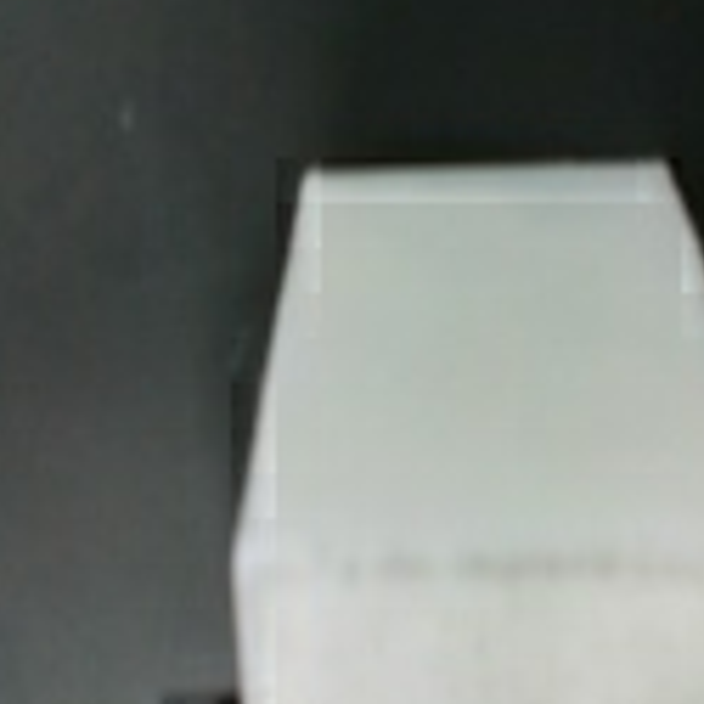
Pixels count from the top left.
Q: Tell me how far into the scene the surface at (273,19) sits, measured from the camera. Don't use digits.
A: Seventy-four millimetres
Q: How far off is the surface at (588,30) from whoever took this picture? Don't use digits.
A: Sixty-nine millimetres
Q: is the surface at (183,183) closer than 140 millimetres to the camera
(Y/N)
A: Y
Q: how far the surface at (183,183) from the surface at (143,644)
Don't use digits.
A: Thirty millimetres
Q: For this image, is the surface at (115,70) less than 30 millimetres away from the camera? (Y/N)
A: N
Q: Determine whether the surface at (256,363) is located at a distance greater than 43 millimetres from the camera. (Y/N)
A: Y
